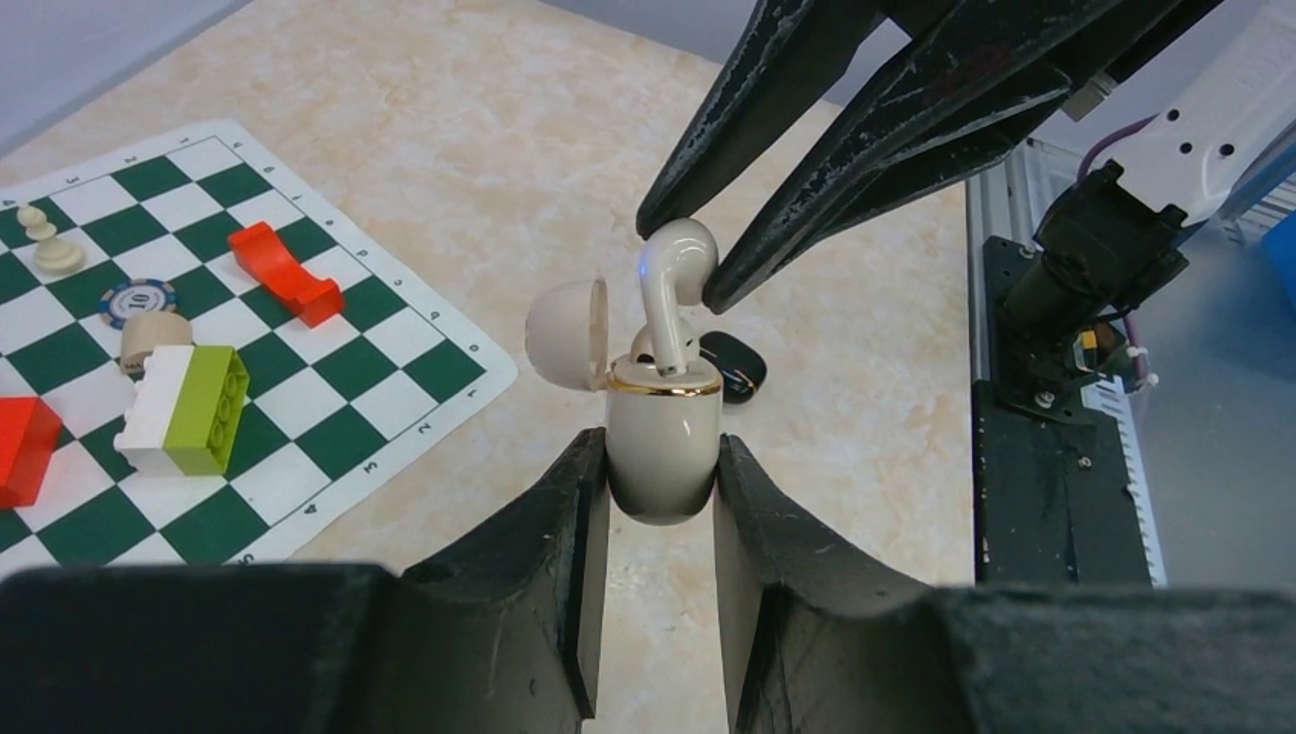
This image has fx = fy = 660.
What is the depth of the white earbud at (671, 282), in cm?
12.8
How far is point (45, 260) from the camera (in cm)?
39.6
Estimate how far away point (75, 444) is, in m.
0.35
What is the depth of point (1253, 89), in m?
0.37
